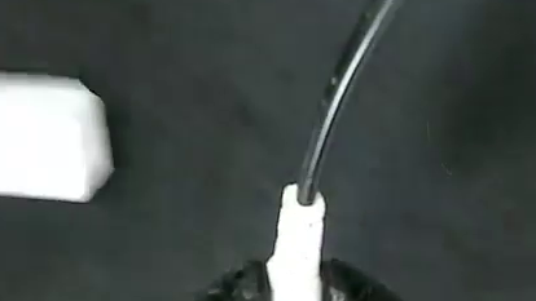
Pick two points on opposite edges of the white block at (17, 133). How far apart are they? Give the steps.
True size ≈ 3.7 cm
Edge pixels: (14, 195), (20, 74)
Apparent size = sqrt((20 - 14)^2 + (195 - 74)^2) = 121 px
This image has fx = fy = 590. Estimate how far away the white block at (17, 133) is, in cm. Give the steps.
Distance from the camera = focal length * true size / apparent size = 590 * 3.7 / 121 = 18.0 cm
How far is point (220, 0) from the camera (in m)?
0.160
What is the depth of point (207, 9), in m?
0.162
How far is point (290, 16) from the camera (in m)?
0.162
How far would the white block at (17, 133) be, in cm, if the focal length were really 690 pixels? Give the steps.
Distance from the camera = focal length * true size / apparent size = 690 * 3.7 / 121 = 21.1 cm
